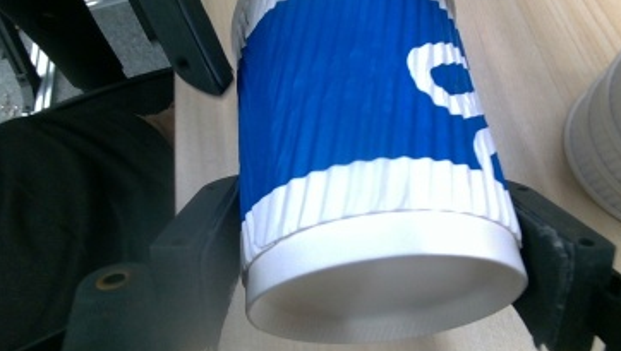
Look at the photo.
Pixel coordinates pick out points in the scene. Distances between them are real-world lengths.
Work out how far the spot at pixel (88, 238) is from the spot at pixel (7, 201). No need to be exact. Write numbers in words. two inches
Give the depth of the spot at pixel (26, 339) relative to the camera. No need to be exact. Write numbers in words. seven inches
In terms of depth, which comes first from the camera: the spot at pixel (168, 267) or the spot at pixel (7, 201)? the spot at pixel (168, 267)
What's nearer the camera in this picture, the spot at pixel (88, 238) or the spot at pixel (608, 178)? the spot at pixel (608, 178)
